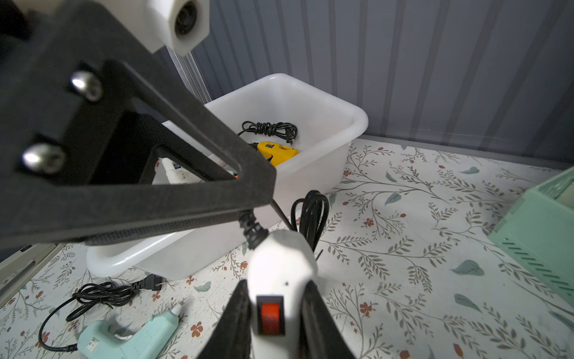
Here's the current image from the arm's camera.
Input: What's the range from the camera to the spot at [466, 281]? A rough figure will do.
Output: 235 mm
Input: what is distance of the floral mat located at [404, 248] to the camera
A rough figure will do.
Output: 275 mm
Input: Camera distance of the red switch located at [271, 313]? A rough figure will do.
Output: 67 mm
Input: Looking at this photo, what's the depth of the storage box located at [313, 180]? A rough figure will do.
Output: 316 mm
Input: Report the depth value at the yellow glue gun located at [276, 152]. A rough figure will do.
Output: 446 mm
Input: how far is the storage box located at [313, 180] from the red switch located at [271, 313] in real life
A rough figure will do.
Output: 258 mm
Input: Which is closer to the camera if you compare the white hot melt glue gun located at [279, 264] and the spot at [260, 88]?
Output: the white hot melt glue gun located at [279, 264]
